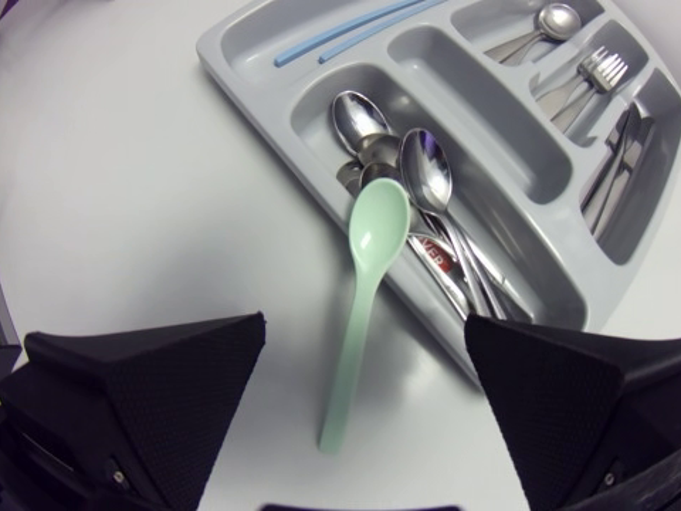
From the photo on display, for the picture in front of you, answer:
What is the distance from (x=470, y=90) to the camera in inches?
6.48

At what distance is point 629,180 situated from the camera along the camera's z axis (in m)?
0.179

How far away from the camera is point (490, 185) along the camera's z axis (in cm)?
14.3

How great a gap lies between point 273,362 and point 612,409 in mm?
151

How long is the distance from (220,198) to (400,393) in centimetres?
14.6

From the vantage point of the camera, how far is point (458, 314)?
0.532 ft

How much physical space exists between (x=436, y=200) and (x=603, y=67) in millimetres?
263

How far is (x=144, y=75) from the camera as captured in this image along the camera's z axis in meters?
0.188

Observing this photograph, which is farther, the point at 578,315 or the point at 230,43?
the point at 230,43

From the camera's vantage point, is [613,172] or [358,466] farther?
[613,172]

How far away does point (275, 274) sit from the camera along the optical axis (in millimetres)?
167

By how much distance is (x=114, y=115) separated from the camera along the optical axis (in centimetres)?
18.1

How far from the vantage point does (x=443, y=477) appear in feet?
0.492

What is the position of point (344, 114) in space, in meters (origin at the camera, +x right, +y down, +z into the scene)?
(0.001, -0.078, 0.166)

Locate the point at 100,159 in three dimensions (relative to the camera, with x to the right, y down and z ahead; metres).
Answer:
(-0.173, -0.064, 0.175)

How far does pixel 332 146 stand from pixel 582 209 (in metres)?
0.171

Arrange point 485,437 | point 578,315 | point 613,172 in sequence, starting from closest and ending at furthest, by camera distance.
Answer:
point 578,315
point 485,437
point 613,172
